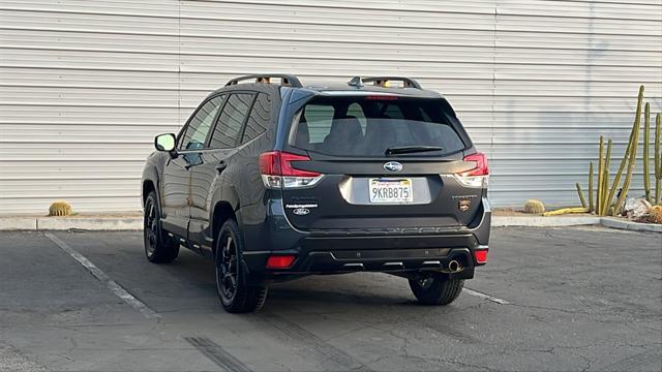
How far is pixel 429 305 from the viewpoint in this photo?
8.45m

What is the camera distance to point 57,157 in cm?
1389

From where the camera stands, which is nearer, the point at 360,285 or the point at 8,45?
the point at 360,285

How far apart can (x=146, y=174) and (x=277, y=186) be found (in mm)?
3775

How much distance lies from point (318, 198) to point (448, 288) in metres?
1.80

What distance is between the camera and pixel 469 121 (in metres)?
15.7

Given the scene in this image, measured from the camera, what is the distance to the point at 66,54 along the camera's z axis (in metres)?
13.8

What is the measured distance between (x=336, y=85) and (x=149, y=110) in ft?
22.3

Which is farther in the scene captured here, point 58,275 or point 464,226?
point 58,275

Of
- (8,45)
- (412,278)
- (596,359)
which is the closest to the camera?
(596,359)

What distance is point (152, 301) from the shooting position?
8.34 metres

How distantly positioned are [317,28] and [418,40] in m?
1.65

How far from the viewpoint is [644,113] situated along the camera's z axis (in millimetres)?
15523

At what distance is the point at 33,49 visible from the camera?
1366cm

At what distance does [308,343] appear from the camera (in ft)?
22.9

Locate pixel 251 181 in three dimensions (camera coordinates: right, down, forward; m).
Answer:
(-0.58, -0.03, 7.35)

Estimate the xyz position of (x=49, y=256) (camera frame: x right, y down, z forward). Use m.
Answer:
(-2.97, 0.75, 10.53)

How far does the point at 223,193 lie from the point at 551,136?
9.47m

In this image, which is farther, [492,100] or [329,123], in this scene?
[492,100]

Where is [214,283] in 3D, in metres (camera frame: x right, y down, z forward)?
(-1.08, 0.91, 9.30)

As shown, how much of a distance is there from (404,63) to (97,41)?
4.60 metres

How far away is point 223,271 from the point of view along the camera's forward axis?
26.2 feet

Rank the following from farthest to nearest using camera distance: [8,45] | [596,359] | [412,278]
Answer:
[8,45]
[412,278]
[596,359]
